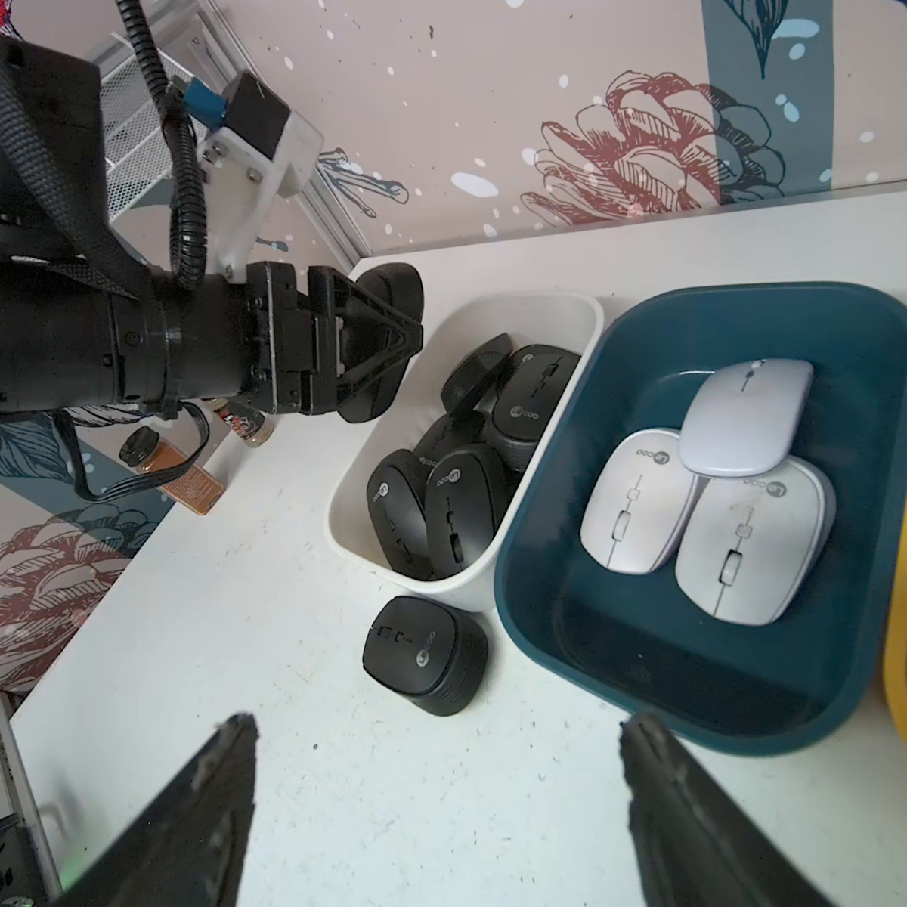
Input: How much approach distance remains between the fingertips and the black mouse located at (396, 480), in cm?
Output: 26.8 centimeters from the fingertips.
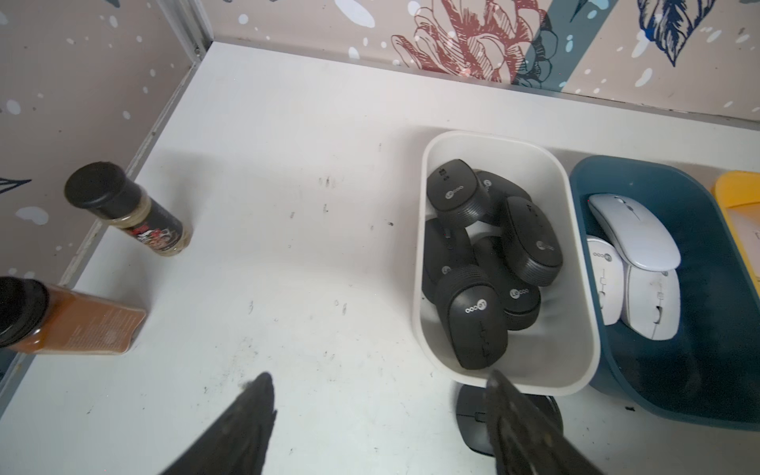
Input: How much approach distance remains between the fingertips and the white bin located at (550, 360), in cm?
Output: 11.5 centimeters from the fingertips.
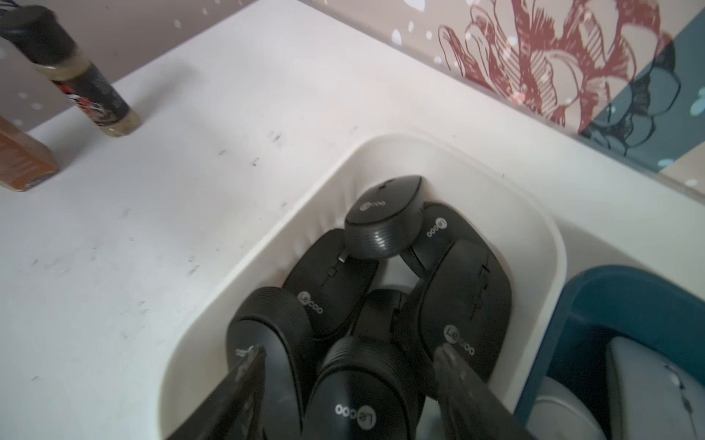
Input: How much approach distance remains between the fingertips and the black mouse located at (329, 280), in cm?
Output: 8.2 centimeters from the fingertips.
